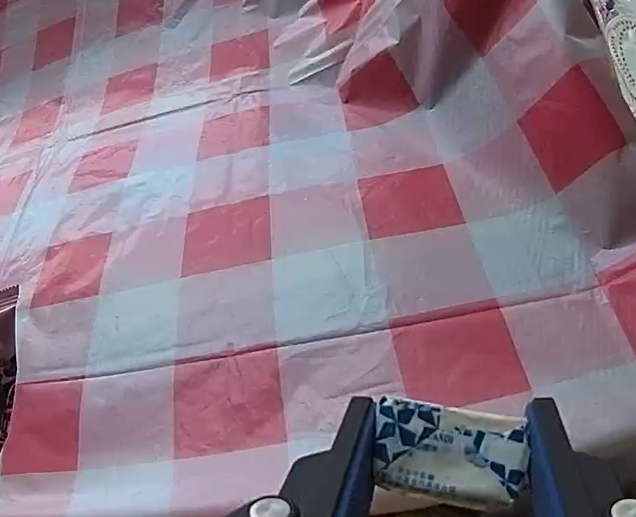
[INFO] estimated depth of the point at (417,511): 20.8 cm
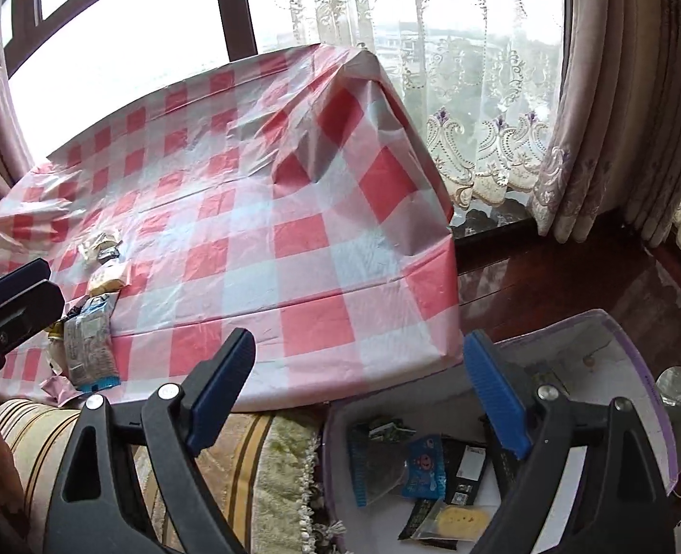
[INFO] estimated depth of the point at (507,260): 105.2 cm
